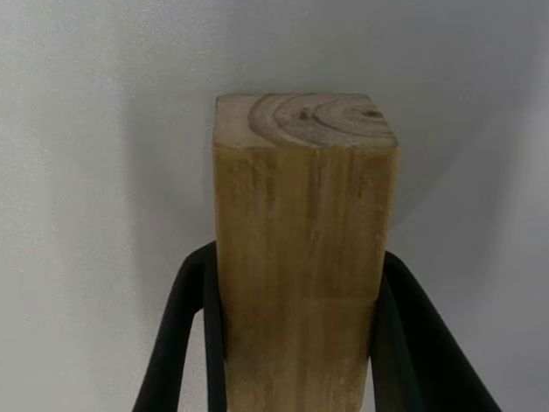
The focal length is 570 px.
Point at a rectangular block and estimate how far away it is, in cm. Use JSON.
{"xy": [303, 146], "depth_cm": 8.5}
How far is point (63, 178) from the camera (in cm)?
12.4
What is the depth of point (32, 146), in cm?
12.0
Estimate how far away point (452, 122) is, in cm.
11.6
